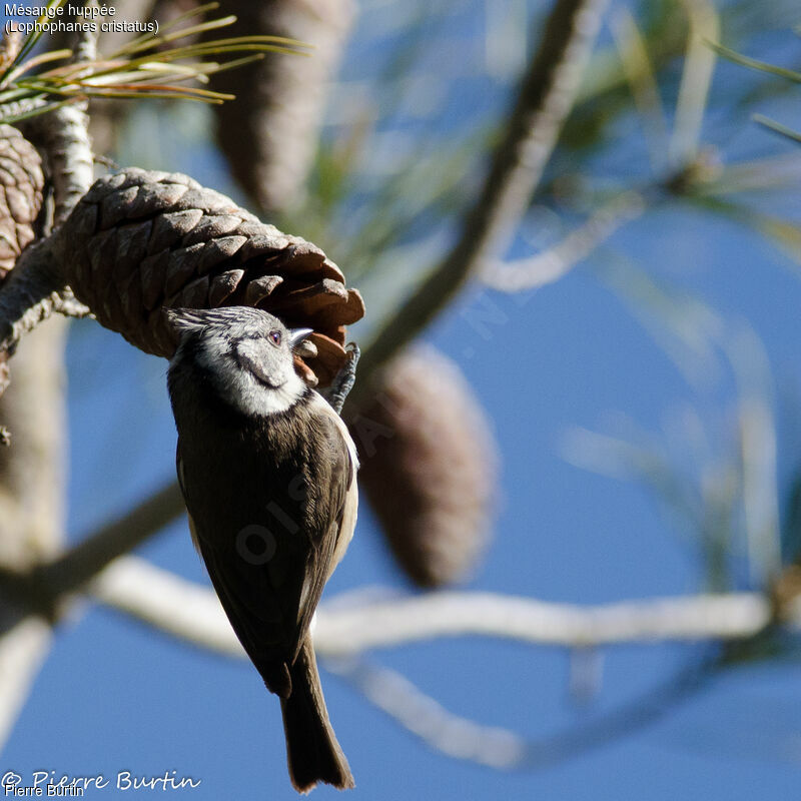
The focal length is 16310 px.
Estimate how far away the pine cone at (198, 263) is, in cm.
349.6
